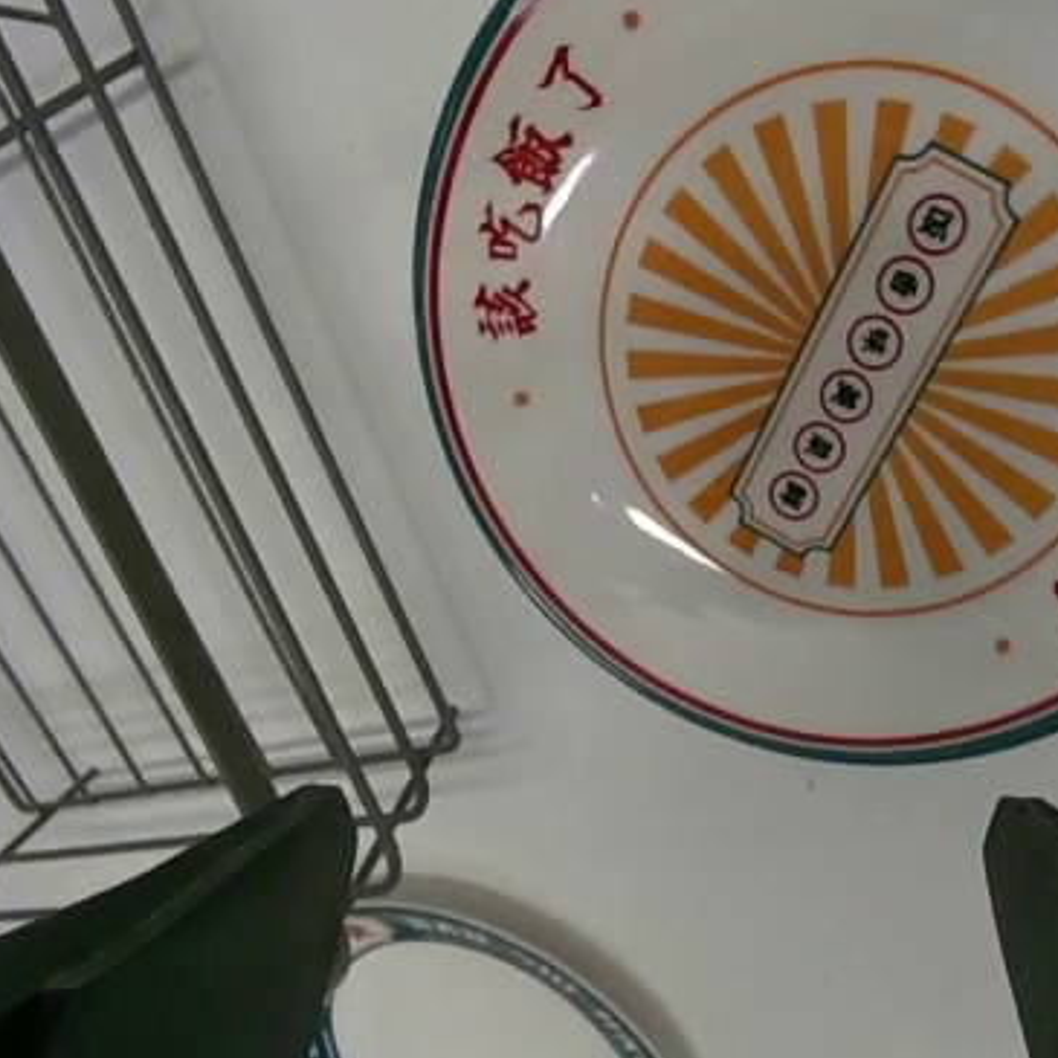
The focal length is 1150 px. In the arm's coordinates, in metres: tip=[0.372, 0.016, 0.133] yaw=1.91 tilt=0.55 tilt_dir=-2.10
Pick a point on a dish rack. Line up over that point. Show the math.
Dish rack: pixel (71, 589)
Spot straight below the gripper: (894, 494)
Error right in the image ≈ -0.277 m
Error up in the image ≈ -0.063 m
Image right, in the arm's axes = (cos(yaw), sin(yaw)) = (cos(1.91), sin(1.91)) = (-0.333, 0.943)
Image up, in the arm's axes = (-sin(yaw), cos(yaw)) = (-0.943, -0.333)
Move = error right × image right + error up × image up = -0.277 × (-0.333, 0.943) + (-0.063) × (-0.943, -0.333) = (0.152, -0.240) m
New position = tip + move = (0.372, 0.016) + (0.152, -0.240) = (0.524, -0.224) m
Distance to move = √(0.152² + (-0.240)²) = 0.284 m
Lined up before the move (within 0.02 m)? 0.284 ≥ 0.02, so no
